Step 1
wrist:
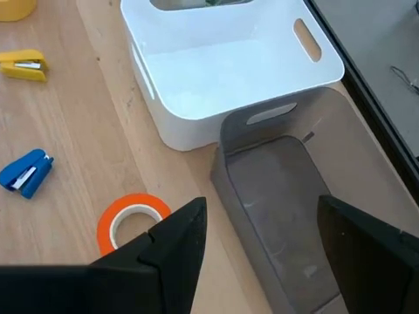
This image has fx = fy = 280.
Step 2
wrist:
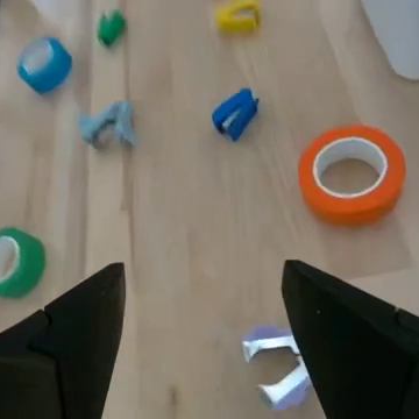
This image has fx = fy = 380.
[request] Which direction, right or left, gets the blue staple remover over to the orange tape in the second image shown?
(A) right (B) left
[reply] (A) right
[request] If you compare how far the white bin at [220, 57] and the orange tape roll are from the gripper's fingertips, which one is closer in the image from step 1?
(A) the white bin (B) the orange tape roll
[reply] (B) the orange tape roll
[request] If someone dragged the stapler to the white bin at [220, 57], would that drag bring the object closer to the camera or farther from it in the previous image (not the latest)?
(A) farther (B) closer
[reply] (A) farther
